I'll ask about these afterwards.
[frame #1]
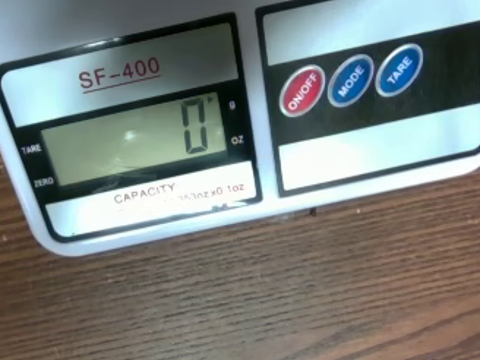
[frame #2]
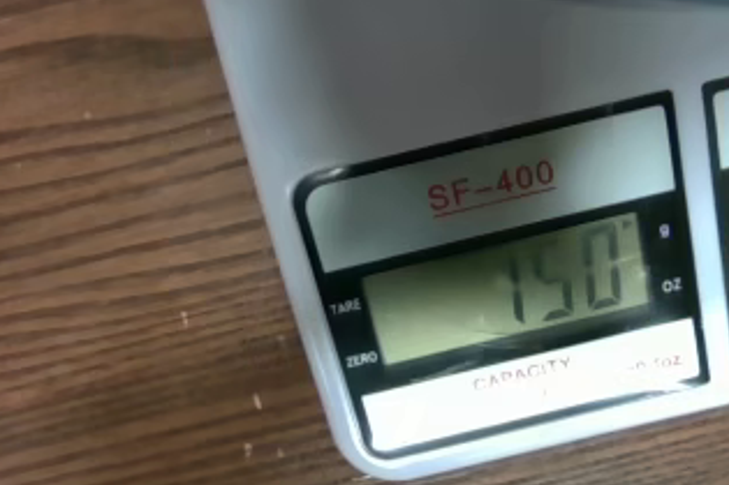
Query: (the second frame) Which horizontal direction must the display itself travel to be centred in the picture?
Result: left
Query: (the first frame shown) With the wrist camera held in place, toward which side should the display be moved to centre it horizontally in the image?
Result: right
